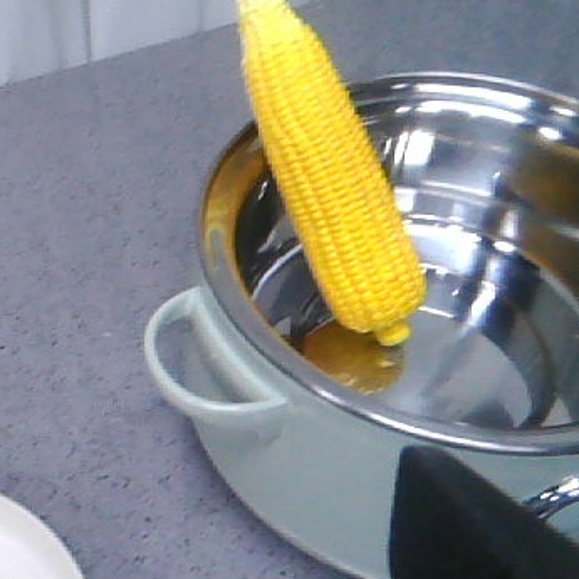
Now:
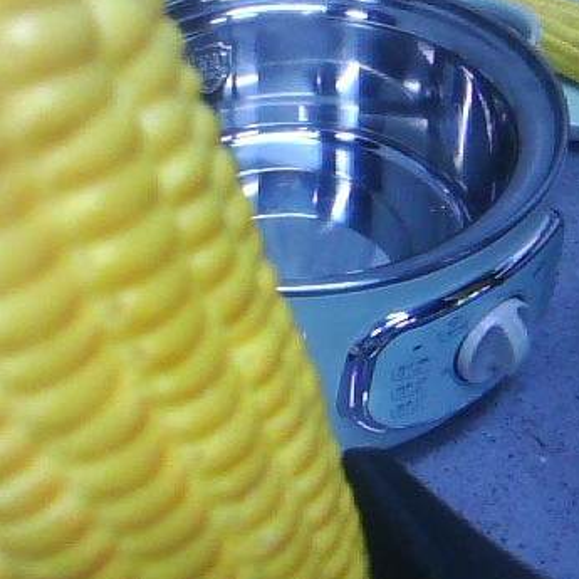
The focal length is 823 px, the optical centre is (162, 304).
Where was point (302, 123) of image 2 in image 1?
[458, 222]
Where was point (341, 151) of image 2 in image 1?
[495, 261]
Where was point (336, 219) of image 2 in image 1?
[471, 322]
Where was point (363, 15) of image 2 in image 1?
[556, 135]
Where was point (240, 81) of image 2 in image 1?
[407, 165]
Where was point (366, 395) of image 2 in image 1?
hidden
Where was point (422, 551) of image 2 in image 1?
on the gripper
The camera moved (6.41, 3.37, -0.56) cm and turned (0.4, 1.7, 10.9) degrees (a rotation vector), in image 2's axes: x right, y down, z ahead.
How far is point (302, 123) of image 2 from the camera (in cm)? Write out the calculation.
Same point in image 1: (458, 222)
Lens distortion: small
With the camera's turn undone = (458, 222) rotated by (-0.4, -1.7, -10.9) degrees = (411, 177)
Parallax in x = 411 - 302 = 109 px
Pixels from centre = 411 - 162 = 249 px
Depth = (focal length × move right - pixels from centre × move ahead) / parallax = (823 × 6.41 - 249 × (-0.56)) / 109 = (5275.43 - (-139.44)) / 109 = 5414.87 / 109 = 49.7 cm
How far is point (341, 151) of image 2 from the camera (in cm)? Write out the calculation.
Same point in image 1: (495, 261)
Lens distortion: small
With the camera's turn undone = (495, 261) rotated by (-0.4, -1.7, -10.9) degrees = (454, 208)
Parallax in x = 454 - 341 = 113 px
Pixels from centre = 454 - 162 = 292 px
Depth = (focal length × move right - pixels from centre × move ahead) / parallax = (823 × 6.41 - 292 × (-0.56)) / 113 = (5275.43 - (-163.52)) / 113 = 5438.95 / 113 = 48.1 cm
